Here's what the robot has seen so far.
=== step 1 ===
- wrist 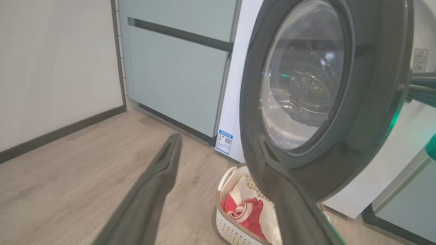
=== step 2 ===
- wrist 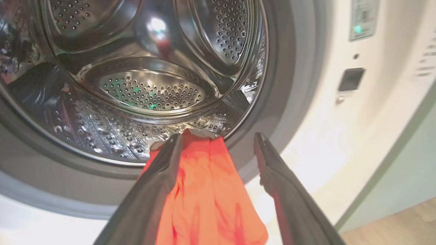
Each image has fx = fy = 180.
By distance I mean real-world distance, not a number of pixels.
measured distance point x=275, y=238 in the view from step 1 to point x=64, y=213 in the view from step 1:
65.4 cm
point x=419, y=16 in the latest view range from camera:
12.3 cm
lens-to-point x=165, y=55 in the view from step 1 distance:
77.0 cm
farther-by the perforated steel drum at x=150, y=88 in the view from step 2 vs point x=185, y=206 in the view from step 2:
28.4 cm
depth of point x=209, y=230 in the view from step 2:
21.3 cm
